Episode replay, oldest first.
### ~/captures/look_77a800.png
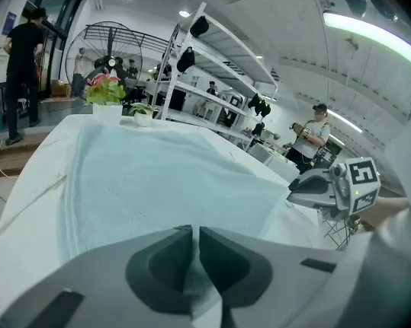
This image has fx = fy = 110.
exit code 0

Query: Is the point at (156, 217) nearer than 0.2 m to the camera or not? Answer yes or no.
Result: Yes.
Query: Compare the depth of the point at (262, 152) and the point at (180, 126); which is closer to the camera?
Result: point at (180, 126)
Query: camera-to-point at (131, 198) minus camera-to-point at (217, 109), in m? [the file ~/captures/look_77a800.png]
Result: -4.285
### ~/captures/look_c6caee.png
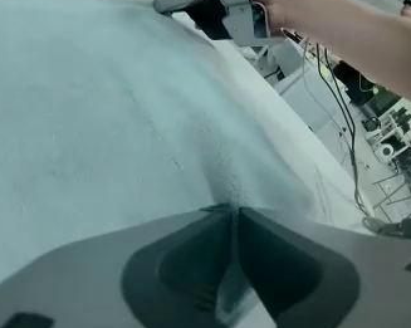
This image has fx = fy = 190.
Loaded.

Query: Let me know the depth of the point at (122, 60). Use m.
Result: 0.149
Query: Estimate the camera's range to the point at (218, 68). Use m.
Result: 0.229
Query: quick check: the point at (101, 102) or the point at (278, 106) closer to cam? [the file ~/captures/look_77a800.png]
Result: point at (101, 102)
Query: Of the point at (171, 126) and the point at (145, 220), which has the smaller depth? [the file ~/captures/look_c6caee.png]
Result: point at (145, 220)
